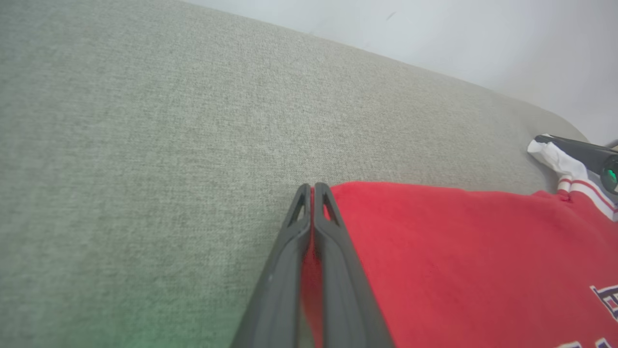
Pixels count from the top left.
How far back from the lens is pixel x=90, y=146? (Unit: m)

0.099 meters

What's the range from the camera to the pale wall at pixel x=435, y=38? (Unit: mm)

432 millimeters

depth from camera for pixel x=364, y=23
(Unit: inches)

15.4 inches

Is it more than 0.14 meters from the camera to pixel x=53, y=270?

no

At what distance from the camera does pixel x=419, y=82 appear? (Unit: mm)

267 millimeters

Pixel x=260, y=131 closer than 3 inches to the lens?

no

